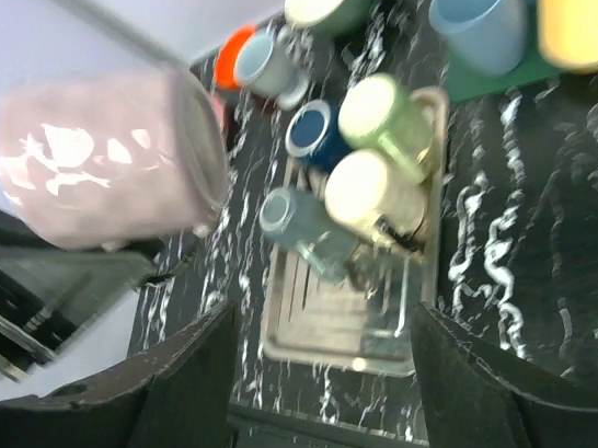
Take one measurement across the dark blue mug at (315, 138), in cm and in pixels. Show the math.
Actual span: about 7.0 cm
Edges: (295, 159), (336, 118)
Span in the image = sqrt((336 - 295)^2 + (159 - 118)^2) = 58 px
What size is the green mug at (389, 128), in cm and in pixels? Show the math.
Actual span: about 13.3 cm
Edges: (350, 89), (431, 170)
Span in the image = sqrt((431 - 350)^2 + (170 - 89)^2) = 115 px
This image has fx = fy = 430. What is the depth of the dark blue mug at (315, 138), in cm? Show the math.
Distance from the camera = focal length * actual span / span in the image = 430 * 7.0 / 58 = 51.9 cm
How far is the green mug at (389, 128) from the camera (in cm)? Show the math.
Distance from the camera = focal length * actual span / span in the image = 430 * 13.3 / 115 = 49.7 cm
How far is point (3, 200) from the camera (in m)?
0.725
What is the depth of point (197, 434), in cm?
10.2
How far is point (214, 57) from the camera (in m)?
0.929
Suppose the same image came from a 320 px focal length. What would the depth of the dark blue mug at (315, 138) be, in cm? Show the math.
Distance from the camera = focal length * actual span / span in the image = 320 * 7.0 / 58 = 38.6 cm
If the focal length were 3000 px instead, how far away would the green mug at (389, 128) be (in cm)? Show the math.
Distance from the camera = focal length * actual span / span in the image = 3000 * 13.3 / 115 = 347.0 cm
